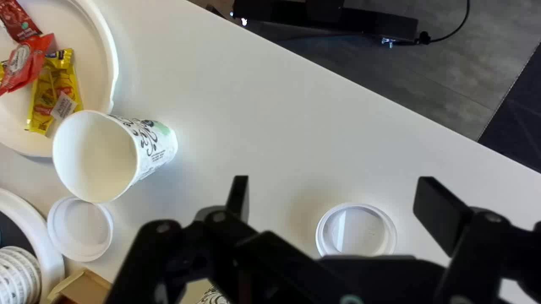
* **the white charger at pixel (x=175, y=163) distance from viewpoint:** not visible
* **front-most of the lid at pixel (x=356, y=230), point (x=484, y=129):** the lid at pixel (x=356, y=230)
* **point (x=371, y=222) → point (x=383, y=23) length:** 91.9 centimetres
